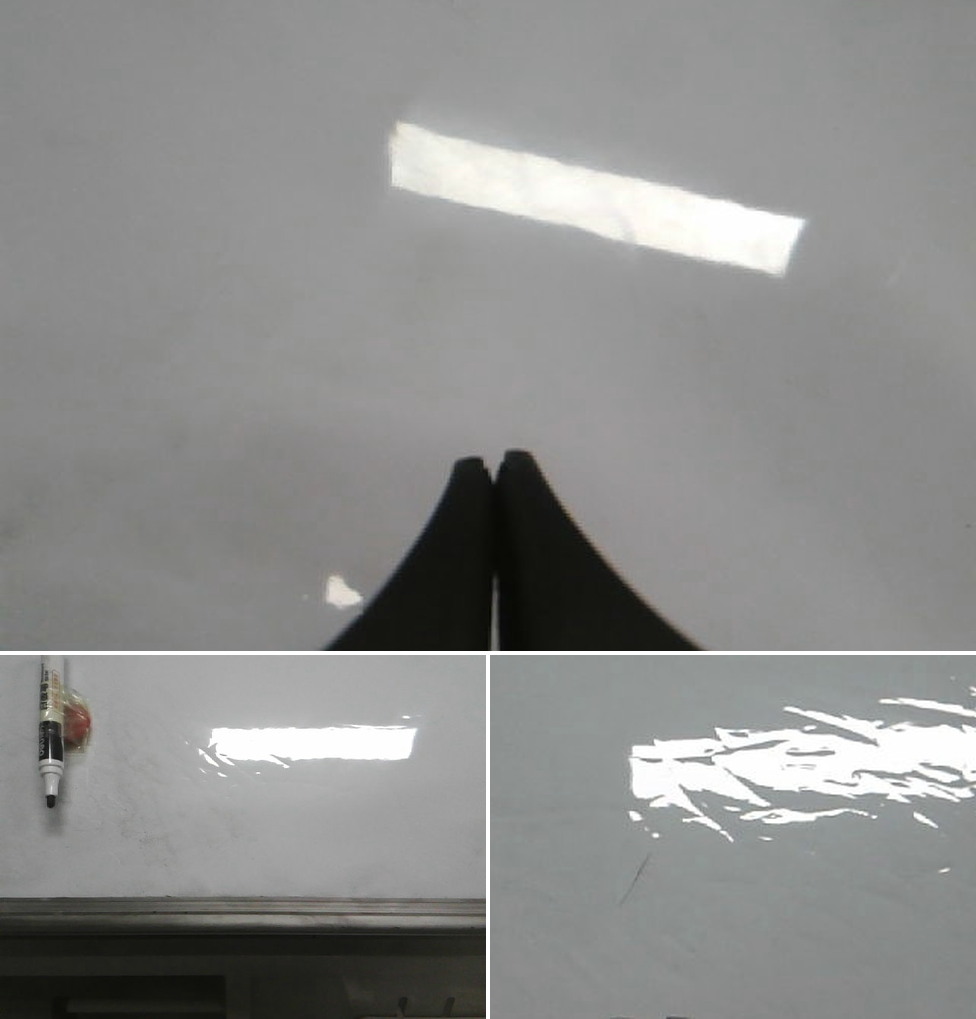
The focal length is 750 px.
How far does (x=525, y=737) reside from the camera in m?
0.22

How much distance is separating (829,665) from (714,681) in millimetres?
37

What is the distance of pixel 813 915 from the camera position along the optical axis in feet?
0.69

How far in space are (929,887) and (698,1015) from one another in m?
0.07

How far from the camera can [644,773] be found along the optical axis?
22.0 cm

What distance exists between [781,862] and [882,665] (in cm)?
7.6

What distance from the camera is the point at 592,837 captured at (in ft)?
0.69

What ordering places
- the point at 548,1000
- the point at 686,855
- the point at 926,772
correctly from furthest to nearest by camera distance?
1. the point at 926,772
2. the point at 686,855
3. the point at 548,1000

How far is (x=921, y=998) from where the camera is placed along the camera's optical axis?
0.21 metres

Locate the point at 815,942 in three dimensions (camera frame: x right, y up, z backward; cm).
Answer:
(2.2, -2.9, -20.8)

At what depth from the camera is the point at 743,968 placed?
0.664 ft

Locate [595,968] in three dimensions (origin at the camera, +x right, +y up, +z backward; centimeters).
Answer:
(-3.7, -3.5, -19.6)

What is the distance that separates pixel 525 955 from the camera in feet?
0.64

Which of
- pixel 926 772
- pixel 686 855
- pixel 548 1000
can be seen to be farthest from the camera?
pixel 926 772

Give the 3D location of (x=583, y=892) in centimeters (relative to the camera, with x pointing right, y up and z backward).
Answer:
(-4.1, -1.5, -20.4)

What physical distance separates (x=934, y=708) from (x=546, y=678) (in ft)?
0.39

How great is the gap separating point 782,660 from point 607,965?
0.11m

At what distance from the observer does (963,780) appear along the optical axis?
0.768 ft

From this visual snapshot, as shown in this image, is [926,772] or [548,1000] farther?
[926,772]

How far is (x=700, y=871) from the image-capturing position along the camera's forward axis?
0.693 ft

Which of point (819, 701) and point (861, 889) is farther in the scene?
point (819, 701)
